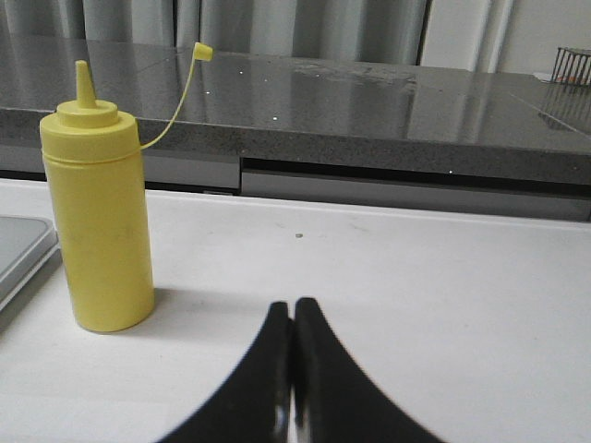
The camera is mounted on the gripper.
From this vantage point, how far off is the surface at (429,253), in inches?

19.7 inches

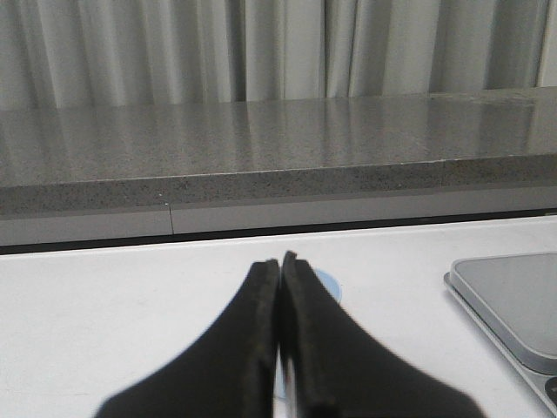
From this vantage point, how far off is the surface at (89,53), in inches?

43.2 inches

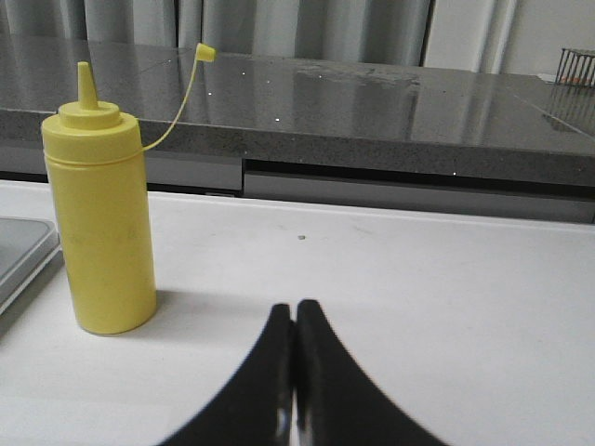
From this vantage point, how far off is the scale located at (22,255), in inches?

15.2 inches

